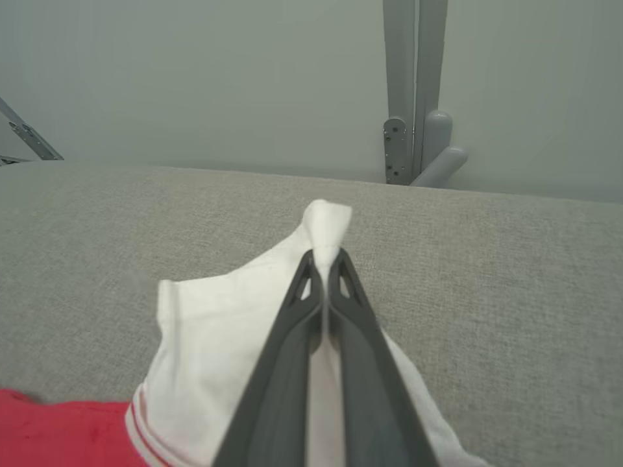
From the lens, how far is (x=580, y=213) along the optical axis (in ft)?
0.62

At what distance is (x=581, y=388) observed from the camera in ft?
0.39

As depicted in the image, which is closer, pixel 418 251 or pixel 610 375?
pixel 610 375

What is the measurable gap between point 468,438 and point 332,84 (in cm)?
43.0

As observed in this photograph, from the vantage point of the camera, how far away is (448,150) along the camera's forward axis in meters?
0.44

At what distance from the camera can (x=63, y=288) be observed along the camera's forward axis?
218 millimetres

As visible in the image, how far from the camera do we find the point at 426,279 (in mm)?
166

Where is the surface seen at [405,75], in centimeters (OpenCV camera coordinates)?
(11.9, -19.9, 39.8)

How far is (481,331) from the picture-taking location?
142mm

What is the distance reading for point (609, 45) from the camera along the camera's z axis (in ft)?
0.98

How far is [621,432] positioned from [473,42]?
0.37m

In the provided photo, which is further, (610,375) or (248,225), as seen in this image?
(248,225)

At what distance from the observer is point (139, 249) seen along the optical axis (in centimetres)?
22.4

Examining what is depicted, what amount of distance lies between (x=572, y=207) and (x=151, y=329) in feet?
0.86

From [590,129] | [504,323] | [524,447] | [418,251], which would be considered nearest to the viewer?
[524,447]

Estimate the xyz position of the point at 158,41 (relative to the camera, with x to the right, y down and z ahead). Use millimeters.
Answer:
(-223, -280, 455)

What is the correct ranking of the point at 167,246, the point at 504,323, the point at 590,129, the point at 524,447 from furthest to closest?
the point at 590,129
the point at 167,246
the point at 504,323
the point at 524,447

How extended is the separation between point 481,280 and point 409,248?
41 millimetres

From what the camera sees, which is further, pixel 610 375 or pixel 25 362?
pixel 25 362

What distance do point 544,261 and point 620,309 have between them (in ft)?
0.12

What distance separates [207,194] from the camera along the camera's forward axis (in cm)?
25.8

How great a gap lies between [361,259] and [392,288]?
27 mm

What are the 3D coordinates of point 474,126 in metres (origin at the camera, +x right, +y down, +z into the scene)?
(0.217, -0.142, 0.421)
